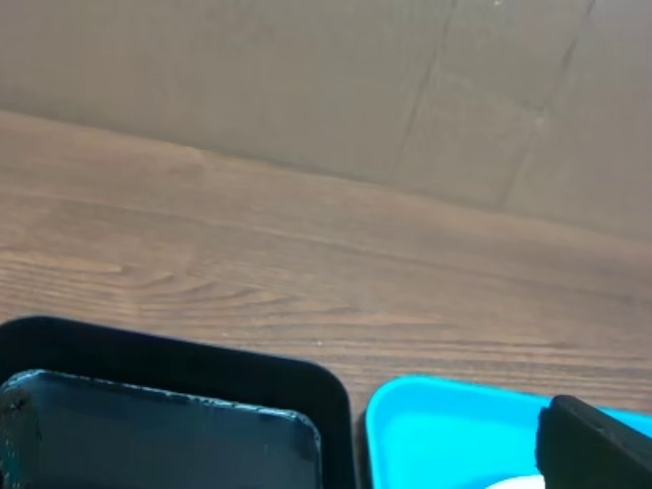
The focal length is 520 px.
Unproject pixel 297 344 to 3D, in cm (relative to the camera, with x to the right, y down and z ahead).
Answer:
(-2.1, 6.9, 36.0)

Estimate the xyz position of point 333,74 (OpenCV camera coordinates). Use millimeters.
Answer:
(8, -192, 580)

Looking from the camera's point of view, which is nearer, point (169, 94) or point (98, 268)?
point (98, 268)

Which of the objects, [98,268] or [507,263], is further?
[507,263]

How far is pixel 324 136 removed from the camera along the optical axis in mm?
617

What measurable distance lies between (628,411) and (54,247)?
443 millimetres

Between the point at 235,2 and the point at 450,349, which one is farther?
the point at 235,2

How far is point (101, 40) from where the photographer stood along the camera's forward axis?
54.9 centimetres

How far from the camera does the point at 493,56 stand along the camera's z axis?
57.9cm

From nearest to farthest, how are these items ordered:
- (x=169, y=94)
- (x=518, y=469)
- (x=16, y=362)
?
(x=16, y=362) < (x=518, y=469) < (x=169, y=94)

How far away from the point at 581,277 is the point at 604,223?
179 mm

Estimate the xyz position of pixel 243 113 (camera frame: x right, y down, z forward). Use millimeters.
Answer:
(-98, -153, 599)

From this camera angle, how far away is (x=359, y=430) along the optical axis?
310 millimetres

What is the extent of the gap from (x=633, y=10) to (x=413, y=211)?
1.021 ft

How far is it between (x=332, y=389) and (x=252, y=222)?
0.798 ft

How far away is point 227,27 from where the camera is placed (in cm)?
55.0

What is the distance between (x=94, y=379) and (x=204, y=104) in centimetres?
39.5

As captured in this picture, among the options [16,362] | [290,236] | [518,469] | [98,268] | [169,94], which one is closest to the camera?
[16,362]

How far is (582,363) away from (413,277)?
0.149 metres

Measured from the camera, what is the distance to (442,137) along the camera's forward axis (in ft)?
2.050

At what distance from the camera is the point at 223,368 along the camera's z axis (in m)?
0.278

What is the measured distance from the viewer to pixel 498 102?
60.6cm

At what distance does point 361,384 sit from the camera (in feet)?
1.131
